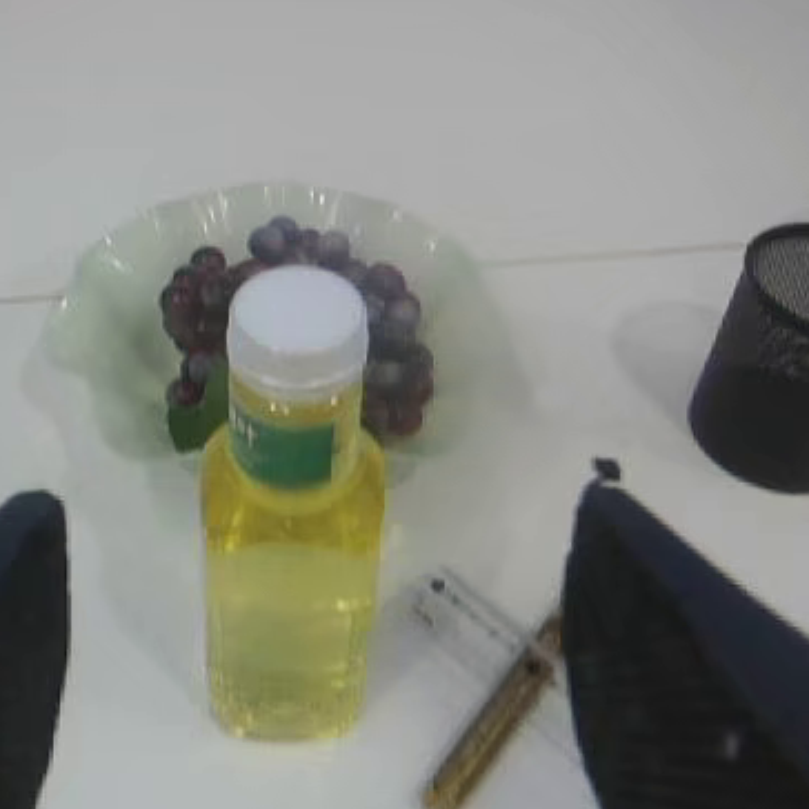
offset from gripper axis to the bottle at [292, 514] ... 0.5cm to the left; 11.6cm down.
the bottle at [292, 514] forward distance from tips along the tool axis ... 18.6cm.
